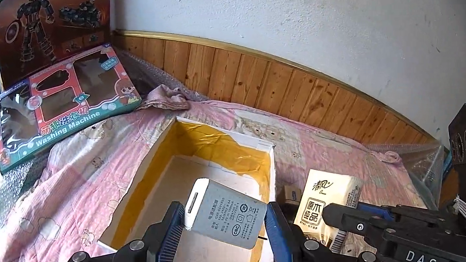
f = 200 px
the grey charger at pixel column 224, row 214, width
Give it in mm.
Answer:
29 millimetres
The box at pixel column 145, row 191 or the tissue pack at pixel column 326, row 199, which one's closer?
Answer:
The tissue pack
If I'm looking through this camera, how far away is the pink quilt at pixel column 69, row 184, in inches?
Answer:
14.0 inches
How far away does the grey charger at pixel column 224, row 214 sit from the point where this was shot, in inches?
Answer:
4.1 inches
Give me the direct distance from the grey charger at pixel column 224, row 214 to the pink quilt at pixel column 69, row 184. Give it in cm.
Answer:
43.0 centimetres
